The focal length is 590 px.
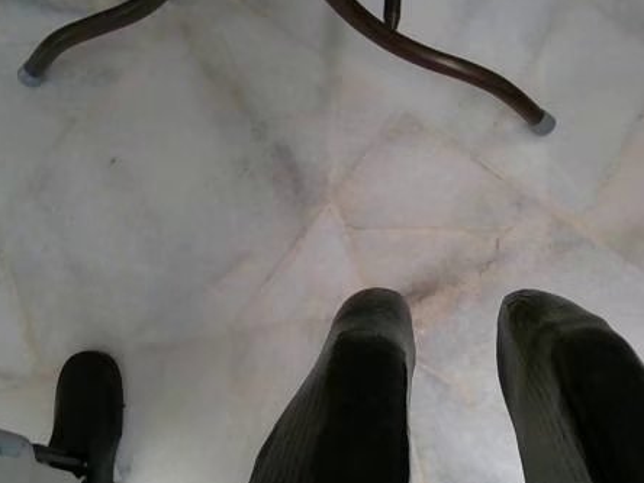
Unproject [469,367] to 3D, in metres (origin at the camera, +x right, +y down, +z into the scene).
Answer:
(0.165, 0.141, 0.636)

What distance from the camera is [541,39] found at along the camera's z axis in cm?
72.7

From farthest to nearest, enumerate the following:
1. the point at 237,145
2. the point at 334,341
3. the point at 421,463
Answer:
the point at 237,145, the point at 421,463, the point at 334,341

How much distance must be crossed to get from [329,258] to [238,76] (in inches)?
9.88

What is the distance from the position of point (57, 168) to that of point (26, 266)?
0.117m

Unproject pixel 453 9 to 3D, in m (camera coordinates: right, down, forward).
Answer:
(0.166, -0.291, 0.738)

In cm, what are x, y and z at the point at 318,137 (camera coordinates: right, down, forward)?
(-0.3, -12.3, 70.4)

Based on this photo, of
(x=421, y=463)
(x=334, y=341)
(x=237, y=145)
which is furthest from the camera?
(x=237, y=145)

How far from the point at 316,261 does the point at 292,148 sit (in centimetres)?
13.9

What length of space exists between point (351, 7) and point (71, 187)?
38.5 centimetres

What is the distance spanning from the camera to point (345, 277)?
26.23 inches

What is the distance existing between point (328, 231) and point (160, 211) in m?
0.195

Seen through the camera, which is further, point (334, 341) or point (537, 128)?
point (537, 128)

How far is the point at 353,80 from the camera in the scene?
0.718 m

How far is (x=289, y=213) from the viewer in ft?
2.249

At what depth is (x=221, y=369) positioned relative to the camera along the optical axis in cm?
65.1

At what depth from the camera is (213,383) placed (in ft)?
2.126

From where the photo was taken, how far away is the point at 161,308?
66.9cm

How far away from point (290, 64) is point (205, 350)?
35.5 cm

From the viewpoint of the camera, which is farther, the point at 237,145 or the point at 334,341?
the point at 237,145

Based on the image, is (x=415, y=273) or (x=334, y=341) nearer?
(x=334, y=341)

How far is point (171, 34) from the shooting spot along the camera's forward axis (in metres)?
0.741

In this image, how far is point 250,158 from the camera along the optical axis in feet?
2.303
